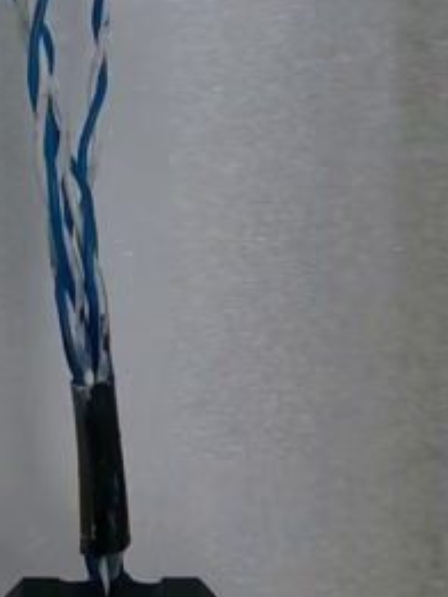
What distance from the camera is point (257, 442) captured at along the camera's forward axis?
0.494 ft

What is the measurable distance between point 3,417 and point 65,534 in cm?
2.4

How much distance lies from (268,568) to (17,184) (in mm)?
81

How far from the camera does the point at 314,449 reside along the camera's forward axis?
155 millimetres

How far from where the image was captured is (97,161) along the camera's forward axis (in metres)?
0.12

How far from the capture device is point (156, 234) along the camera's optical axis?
0.13m

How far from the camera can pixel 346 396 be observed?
0.499 feet

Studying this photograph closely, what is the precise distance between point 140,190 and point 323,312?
0.119 ft

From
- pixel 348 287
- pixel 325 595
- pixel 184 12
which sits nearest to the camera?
pixel 184 12

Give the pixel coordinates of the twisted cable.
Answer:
(69,120)

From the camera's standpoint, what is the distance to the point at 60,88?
0.386ft

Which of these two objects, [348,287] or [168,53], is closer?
[168,53]

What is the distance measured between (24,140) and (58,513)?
0.06 meters

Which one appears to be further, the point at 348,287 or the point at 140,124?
the point at 348,287

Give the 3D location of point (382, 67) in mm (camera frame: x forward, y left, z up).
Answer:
(131, -23, 33)

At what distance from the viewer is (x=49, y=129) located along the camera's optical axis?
11.9cm

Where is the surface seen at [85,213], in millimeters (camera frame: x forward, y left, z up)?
(126, 19, 12)

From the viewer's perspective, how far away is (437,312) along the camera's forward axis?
0.494 ft
